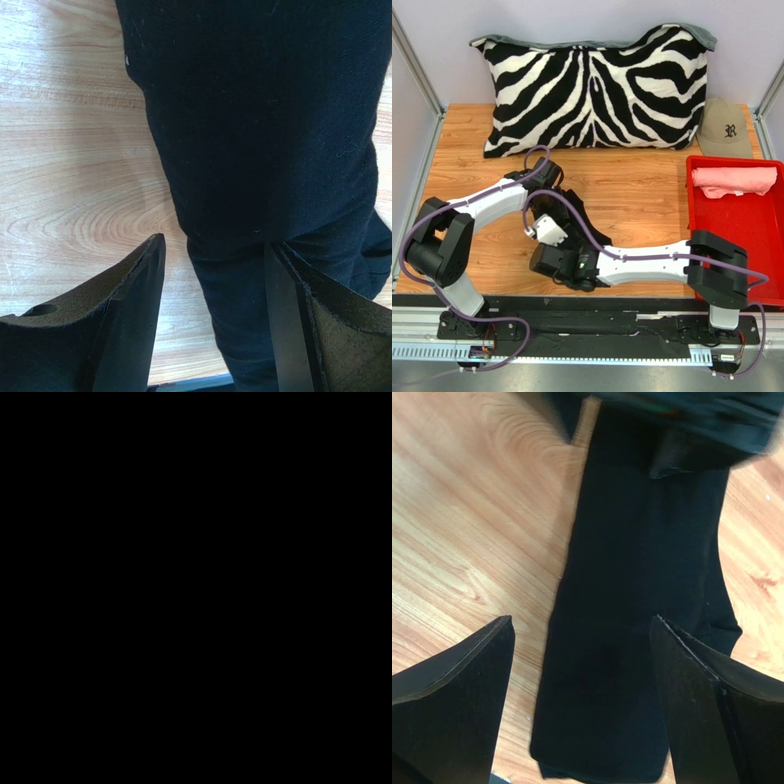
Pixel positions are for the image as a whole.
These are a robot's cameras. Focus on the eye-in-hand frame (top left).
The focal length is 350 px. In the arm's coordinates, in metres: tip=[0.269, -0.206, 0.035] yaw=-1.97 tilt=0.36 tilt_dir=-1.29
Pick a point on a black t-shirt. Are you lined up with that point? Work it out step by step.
Black t-shirt: at (263, 122)
Where the gripper would land: (214, 244)
Offset right in the picture ~ 0.016 m
Offset up in the picture ~ 0.055 m
Picture right, in the arm's axes = (cos(yaw), sin(yaw)) = (cos(-1.97), sin(-1.97)) = (-0.389, -0.921)
Picture up, in the arm's axes = (-sin(yaw), cos(yaw)) = (0.921, -0.389)
Move = offset right * picture right + offset up * picture up = 0.016 * (-0.389, -0.921) + 0.055 * (0.921, -0.389) = (0.044, -0.036) m
New position = tip + move = (0.269, -0.206) + (0.044, -0.036) = (0.313, -0.242) m
Length of the move = sqrt(0.044**2 + (-0.036)**2) = 0.057 m
Lined up (within 0.02 m)? 0.057 >= 0.02, so no
